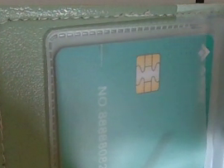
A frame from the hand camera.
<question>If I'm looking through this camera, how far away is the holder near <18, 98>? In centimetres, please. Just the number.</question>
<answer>7.8</answer>
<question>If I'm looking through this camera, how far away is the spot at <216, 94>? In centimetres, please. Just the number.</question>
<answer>12.0</answer>
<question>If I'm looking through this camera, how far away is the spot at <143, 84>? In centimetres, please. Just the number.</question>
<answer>9.8</answer>
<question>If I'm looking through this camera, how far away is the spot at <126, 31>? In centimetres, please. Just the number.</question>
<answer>9.2</answer>
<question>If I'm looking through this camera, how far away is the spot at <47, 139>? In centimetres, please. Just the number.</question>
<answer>8.4</answer>
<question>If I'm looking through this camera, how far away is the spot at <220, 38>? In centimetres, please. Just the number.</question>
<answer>11.5</answer>
